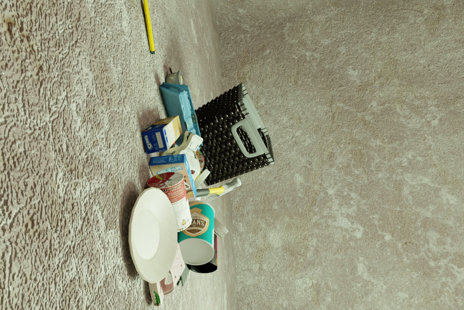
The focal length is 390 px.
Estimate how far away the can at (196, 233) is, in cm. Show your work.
Edges: (196, 201), (196, 265)
Physical span ≈ 17.3 cm
Apparent span = 265 − 201 = 64 px
Distance = focal length × physical span / apparent span = 390 × 17.3 / 64 = 105.4 cm
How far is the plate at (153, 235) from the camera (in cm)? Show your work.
Edges: (150, 187), (156, 282)
Physical span ≈ 19.4 cm
Apparent span = √((156 − 150)² + (282 − 187)²) = 95 px
Distance = focal length × physical span / apparent span = 390 × 19.4 / 95 = 79.6 cm
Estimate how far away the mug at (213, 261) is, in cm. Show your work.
Edges: (216, 235), (188, 268)
Physical span ≈ 12.5 cm
Apparent span = √((216 − 188)² + (268 − 235)²) = 43 px
Distance = focal length × physical span / apparent span = 390 × 12.5 / 43 = 113.4 cm
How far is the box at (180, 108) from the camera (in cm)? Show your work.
Edges: (163, 82), (181, 143)
Physical span ≈ 19.0 cm
Apparent span = √((181 − 163)² + (143 − 82)²) = 64 px
Distance = focal length × physical span / apparent span = 390 × 19.0 / 64 = 115.8 cm
